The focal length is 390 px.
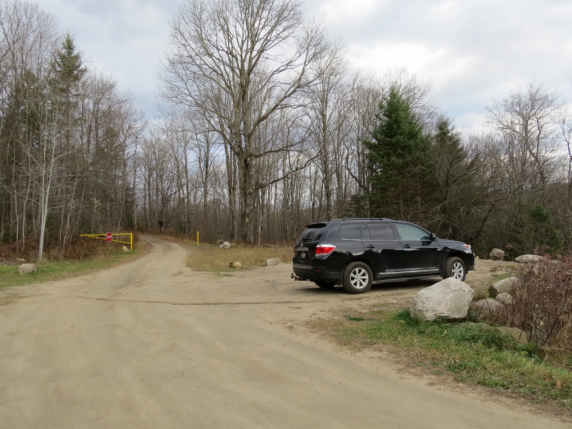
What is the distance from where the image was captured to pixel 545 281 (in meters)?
5.66

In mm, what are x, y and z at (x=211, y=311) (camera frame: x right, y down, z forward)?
(-1501, 1952, 7770)

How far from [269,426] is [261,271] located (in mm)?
12123

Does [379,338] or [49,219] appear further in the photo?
[49,219]

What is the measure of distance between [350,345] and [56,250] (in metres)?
19.9

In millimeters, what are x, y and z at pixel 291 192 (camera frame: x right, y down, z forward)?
(655, -2542, 45156)

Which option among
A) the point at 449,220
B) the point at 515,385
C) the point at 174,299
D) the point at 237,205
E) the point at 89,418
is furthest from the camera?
the point at 237,205

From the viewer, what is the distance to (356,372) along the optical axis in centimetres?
434

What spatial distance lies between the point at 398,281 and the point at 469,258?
83.0 inches

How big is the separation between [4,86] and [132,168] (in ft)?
55.9

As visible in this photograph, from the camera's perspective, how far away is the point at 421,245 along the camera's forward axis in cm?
1020

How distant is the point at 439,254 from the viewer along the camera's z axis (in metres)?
10.4

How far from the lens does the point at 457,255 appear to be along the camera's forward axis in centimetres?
1081

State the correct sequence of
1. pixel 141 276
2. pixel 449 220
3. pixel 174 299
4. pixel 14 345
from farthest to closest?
pixel 449 220 → pixel 141 276 → pixel 174 299 → pixel 14 345

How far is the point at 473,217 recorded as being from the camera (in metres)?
23.3

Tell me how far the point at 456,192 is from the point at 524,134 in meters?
19.0

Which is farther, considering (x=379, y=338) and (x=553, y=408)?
(x=379, y=338)

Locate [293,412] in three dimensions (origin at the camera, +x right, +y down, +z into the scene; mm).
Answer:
(64, 1725, 3352)

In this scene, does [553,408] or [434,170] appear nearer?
[553,408]

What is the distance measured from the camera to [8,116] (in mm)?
23531

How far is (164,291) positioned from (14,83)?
2104 centimetres

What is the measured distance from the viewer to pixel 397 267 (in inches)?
388

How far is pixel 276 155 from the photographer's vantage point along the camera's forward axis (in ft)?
116
